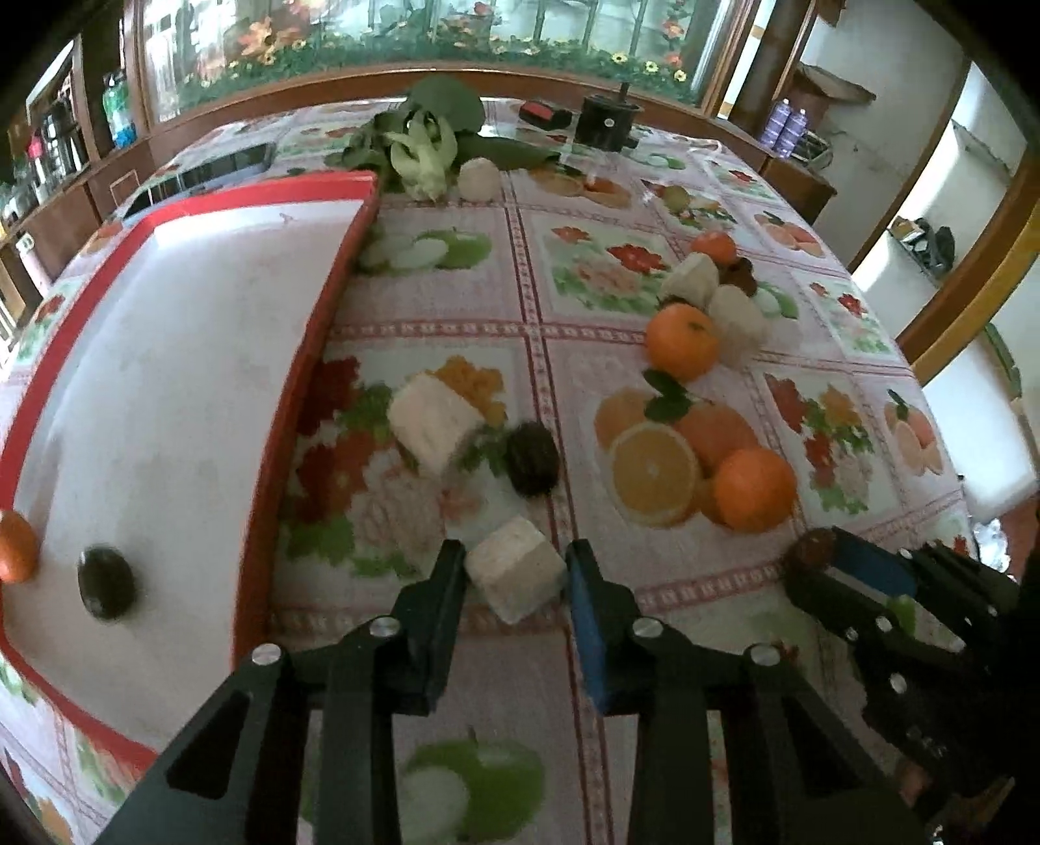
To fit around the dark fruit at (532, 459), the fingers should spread 2 centimeters.
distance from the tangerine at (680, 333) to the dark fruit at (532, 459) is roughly 9 centimeters
